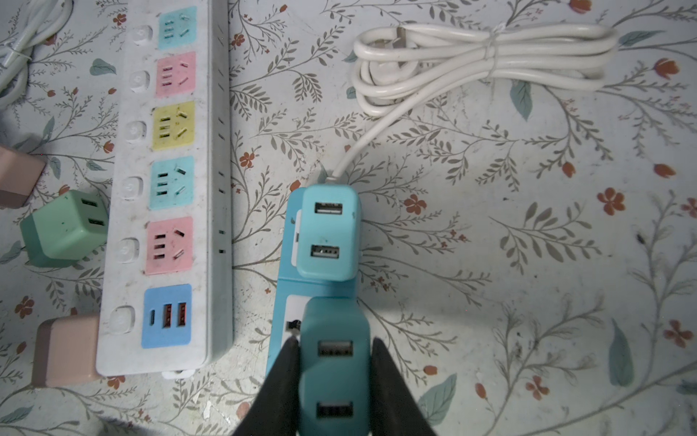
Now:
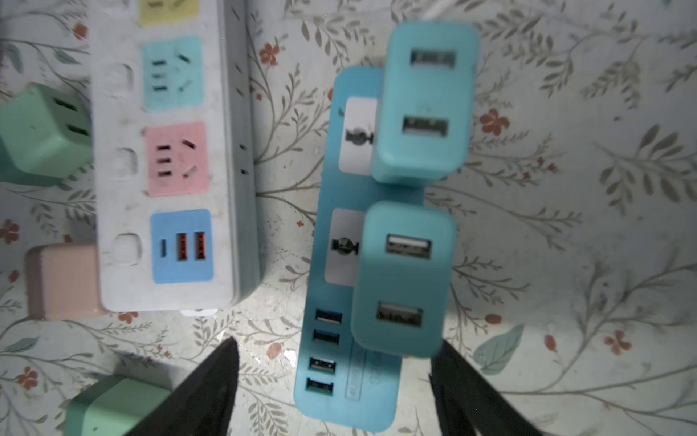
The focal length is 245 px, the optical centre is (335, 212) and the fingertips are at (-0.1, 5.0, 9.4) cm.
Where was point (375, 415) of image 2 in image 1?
out of view
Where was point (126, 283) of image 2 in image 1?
[118, 349]
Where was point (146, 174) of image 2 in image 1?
[144, 257]
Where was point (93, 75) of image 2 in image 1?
[113, 185]
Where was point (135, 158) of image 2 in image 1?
[137, 245]
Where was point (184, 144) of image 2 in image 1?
[176, 233]
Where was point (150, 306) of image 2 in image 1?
[136, 369]
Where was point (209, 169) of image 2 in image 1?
[193, 251]
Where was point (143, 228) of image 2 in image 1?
[138, 301]
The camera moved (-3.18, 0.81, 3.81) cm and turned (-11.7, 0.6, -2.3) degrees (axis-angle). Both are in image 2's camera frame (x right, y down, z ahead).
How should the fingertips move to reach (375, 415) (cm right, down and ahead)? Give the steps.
Match in image 1: out of view, so can't triangulate
Estimated depth ≈ 11.3 cm
Right of the camera ≈ 1.9 cm
Down from the camera ≈ 8.8 cm
Offset = (right, down, depth) - fingertips = (1.9, 8.8, 11.3) - (-0.1, 5.0, 9.4) = (2.0, 3.8, 1.9) cm
Between the fingers? no
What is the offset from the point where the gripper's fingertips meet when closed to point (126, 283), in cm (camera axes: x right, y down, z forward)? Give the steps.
Match in image 1: (118, 349)
Lens distortion: small
Without the rotation = (118, 349) rotated by (11.7, -0.6, 2.3) degrees = (128, 282)
Disparity in x = 128 - 126 = 2 px, too small to triangulate
Estimated depth ≈ 12.8 cm
Right of the camera ≈ -10.9 cm
Down from the camera ≈ 3.5 cm
Offset = (right, down, depth) - fingertips = (-10.9, 3.5, 12.8) - (-0.1, 5.0, 9.4) = (-10.8, -1.5, 3.4) cm
Between the fingers? no
